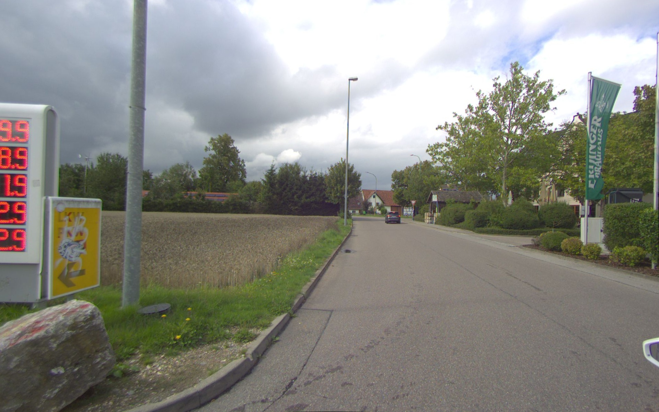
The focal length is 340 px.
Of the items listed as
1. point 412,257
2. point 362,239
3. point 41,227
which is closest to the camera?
point 41,227

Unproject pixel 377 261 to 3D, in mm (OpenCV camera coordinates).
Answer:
(1353, 1521, 10170)

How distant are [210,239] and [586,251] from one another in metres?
12.7

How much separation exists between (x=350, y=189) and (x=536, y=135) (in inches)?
1152

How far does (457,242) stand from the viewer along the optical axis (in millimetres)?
16613

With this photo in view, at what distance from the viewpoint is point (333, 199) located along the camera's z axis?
56.2 metres

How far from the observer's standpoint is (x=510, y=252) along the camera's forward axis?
1277cm

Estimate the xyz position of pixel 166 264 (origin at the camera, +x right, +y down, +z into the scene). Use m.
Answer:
(-3.47, 1.12, 7.08)

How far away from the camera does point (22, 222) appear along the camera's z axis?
14.1 feet

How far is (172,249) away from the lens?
8.73m

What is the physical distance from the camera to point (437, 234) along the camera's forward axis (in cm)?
2194

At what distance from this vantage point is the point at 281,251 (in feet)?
36.1

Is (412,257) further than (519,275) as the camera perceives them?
Yes

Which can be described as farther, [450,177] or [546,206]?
[450,177]

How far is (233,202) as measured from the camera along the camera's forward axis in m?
56.8

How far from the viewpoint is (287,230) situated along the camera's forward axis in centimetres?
1403

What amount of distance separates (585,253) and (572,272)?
127 inches

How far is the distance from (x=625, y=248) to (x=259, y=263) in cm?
1063

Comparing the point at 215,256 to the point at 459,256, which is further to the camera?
the point at 459,256

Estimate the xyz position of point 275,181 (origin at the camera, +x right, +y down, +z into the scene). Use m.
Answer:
(-9.56, -4.48, 57.49)

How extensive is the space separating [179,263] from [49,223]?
3879 millimetres

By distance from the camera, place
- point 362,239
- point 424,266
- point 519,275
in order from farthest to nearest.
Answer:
point 362,239 > point 424,266 > point 519,275

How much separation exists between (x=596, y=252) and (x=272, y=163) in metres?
50.6
